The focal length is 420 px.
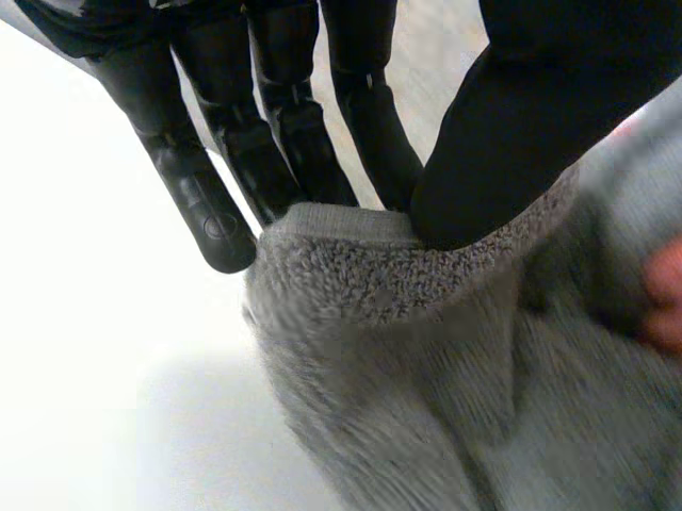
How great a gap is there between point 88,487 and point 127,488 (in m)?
0.028

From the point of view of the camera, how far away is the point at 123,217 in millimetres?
394

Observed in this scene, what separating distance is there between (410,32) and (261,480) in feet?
1.503

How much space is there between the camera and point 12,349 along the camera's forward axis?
33.7cm

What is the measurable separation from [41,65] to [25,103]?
0.049 m

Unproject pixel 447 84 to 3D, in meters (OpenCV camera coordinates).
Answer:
(0.113, -0.189, 0.450)

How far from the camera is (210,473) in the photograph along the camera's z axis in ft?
1.121

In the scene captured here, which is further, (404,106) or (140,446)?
(404,106)

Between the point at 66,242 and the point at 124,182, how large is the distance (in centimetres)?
7.6

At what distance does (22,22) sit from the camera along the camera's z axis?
445 mm

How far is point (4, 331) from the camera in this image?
13.38 inches

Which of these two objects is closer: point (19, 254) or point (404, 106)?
point (19, 254)

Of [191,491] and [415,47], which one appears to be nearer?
[191,491]

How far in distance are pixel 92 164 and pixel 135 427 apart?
0.253 m

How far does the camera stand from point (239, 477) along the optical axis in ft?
1.132

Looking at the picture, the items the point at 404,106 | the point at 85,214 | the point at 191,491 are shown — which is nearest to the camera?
the point at 191,491

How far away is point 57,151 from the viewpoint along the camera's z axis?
408mm

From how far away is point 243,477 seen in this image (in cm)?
34.5

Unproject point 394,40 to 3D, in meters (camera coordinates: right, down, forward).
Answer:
(0.056, -0.233, 0.443)

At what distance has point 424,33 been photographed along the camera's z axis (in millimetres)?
439

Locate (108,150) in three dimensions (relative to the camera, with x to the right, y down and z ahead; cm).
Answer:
(-23.4, -10.9, 41.6)

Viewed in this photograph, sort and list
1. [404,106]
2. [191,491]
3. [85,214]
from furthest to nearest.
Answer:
[404,106], [85,214], [191,491]

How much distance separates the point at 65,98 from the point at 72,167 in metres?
0.081
